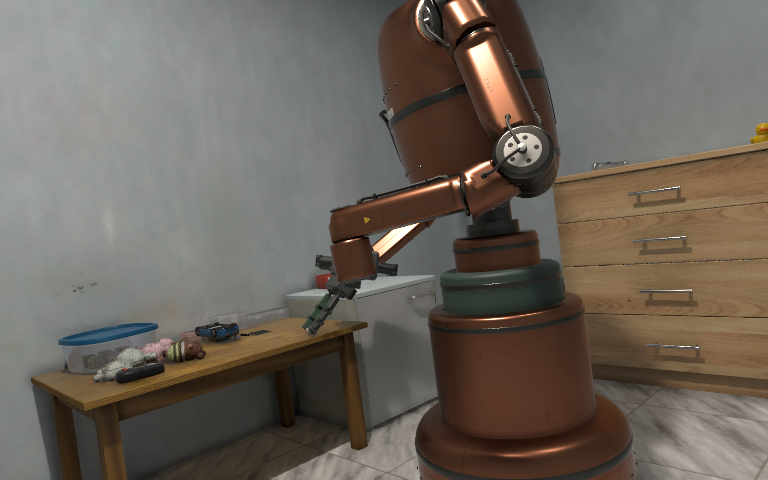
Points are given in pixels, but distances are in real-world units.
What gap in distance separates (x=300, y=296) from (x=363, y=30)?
1313mm

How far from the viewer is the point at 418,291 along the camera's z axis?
2.100 meters

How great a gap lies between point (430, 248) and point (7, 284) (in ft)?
5.877

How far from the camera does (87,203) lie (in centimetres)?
168.7

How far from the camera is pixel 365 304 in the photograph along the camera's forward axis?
1909 mm

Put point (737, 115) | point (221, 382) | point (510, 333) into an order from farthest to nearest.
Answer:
point (737, 115) > point (221, 382) > point (510, 333)

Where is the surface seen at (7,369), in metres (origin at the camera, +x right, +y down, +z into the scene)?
(-1.046, 0.360, 1.516)

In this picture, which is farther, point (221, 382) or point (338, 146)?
point (338, 146)

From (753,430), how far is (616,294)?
61.3 centimetres

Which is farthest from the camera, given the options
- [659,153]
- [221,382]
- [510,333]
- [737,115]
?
[659,153]

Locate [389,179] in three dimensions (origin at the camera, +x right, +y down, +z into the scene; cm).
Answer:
(2.6, -28.9, 260.3)

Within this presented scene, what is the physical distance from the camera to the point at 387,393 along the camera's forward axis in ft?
6.397

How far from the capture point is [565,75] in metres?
2.481

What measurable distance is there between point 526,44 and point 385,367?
120.4 centimetres

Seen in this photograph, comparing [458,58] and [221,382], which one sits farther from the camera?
[221,382]

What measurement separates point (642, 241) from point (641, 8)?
1021 mm

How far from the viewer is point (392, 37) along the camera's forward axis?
4.011ft

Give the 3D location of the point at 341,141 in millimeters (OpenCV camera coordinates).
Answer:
(-188, -436, 2414)

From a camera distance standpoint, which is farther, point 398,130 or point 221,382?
point 221,382

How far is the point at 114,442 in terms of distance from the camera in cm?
124.2

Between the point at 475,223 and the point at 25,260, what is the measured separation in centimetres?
127.6

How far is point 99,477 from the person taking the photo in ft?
5.424

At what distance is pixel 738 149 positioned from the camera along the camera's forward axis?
5.487ft
